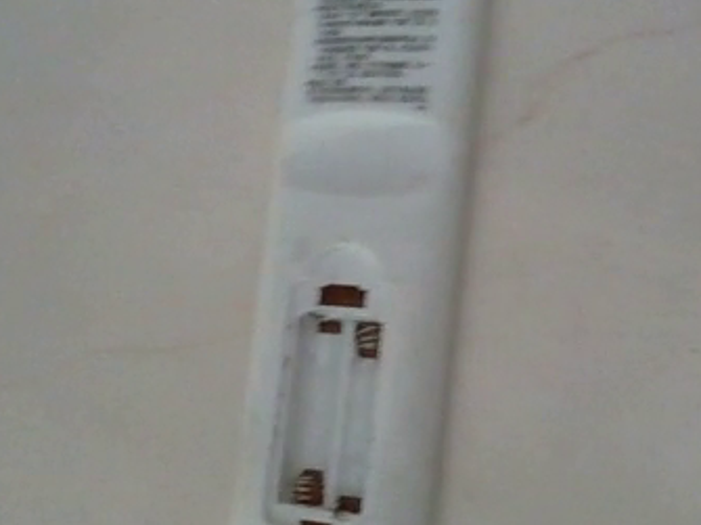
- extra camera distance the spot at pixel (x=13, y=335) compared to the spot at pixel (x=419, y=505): 5.5 centimeters
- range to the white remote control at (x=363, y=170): 20.4 centimeters
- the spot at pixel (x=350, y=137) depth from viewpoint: 20.7 centimeters
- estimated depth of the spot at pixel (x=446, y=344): 20.2 centimeters
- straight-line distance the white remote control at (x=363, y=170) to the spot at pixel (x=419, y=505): 8.2 centimeters
